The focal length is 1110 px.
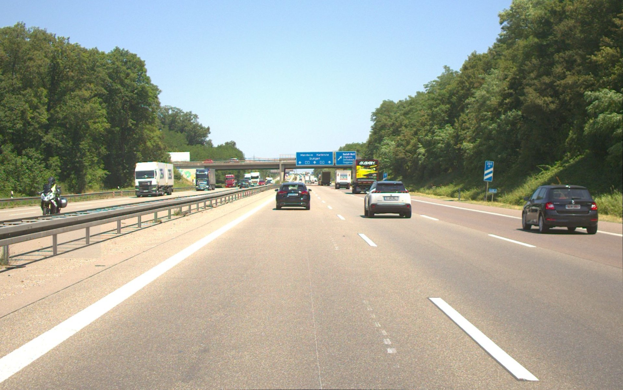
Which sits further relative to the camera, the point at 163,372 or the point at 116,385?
the point at 163,372

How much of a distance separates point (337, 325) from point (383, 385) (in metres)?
3.41

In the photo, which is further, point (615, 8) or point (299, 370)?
point (615, 8)

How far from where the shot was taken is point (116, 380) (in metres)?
8.47

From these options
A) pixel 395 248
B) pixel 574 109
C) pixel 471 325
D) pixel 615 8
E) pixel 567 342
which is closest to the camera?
pixel 567 342

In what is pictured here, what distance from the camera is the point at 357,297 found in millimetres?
14486

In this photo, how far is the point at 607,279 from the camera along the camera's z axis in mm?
17624

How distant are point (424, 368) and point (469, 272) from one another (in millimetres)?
9500

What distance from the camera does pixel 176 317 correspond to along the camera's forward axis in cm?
1229

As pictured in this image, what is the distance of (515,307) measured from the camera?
13.6 metres

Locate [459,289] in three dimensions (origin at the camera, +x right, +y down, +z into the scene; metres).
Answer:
(2.13, 1.39, 15.76)

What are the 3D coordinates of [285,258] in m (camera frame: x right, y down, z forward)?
(-0.47, 1.29, 21.43)

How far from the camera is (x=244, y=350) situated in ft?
32.9

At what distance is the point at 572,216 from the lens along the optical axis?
31.3 metres

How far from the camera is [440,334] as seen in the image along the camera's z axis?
11123 mm

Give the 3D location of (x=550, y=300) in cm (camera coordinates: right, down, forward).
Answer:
(312, 139, 1435)

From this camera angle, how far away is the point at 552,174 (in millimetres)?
79492

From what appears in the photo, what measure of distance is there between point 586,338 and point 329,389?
392cm

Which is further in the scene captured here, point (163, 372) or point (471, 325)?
point (471, 325)

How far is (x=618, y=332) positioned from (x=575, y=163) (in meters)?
66.9

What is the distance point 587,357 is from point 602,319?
9.35 ft

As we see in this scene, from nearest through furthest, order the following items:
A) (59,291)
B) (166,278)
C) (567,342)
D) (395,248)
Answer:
(567,342) < (59,291) < (166,278) < (395,248)

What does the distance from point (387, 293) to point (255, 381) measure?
22.4 ft
